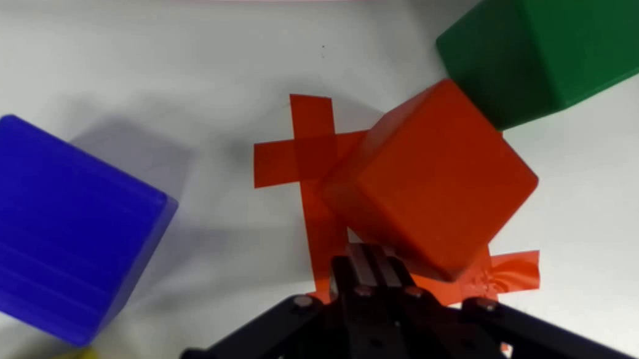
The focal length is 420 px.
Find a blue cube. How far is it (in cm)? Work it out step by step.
Pixel: (40, 243)
Edges: (5, 312), (87, 154)
Apparent size = √((87 - 5)² + (312 - 154)²) = 178 px
Physical size ≈ 4.8 cm
Distance = focal length × physical size / apparent size = 420 × 4.8 / 178 = 11.3 cm
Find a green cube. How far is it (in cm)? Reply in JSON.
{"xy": [535, 53], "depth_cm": 14.5}
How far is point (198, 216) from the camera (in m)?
0.172
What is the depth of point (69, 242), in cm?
11.6
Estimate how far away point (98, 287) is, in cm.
11.8
